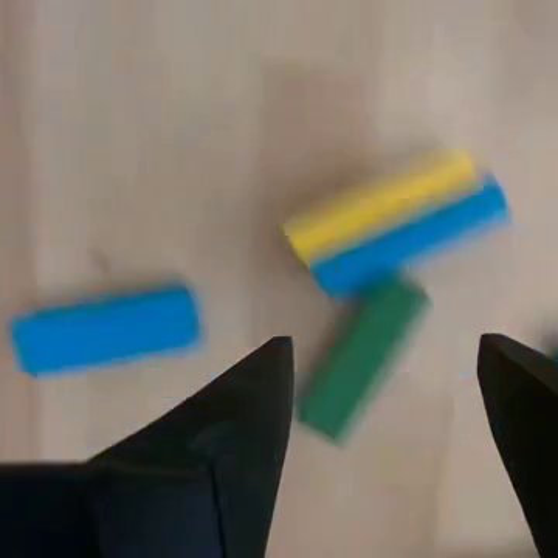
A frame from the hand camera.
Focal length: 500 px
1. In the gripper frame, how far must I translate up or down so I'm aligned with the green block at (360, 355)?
4.6 centimeters down
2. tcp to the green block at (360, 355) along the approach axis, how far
Roughly 8.5 centimeters
